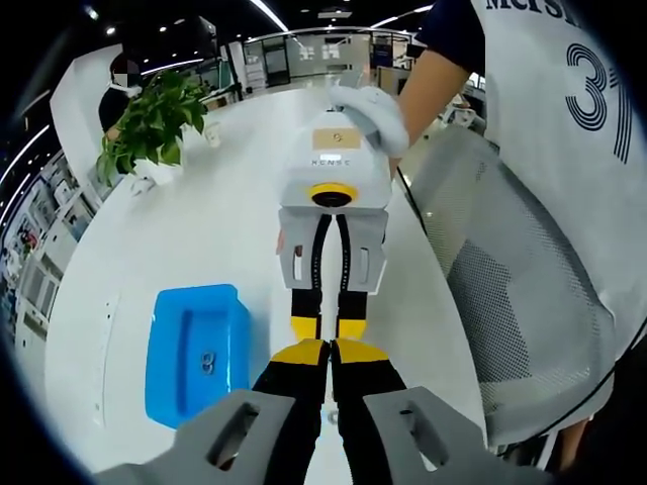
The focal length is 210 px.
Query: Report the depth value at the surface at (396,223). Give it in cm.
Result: It's about 32.5 centimeters away.
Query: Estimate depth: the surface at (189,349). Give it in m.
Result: The camera is 0.210 meters from the surface at (189,349).
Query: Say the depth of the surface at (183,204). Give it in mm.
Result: About 419 millimeters.
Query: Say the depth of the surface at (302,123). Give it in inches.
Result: I'd estimate 26.5 inches.
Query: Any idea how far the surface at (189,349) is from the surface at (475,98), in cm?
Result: The distance is about 428.8 centimeters.
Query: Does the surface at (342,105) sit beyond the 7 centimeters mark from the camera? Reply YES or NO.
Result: YES
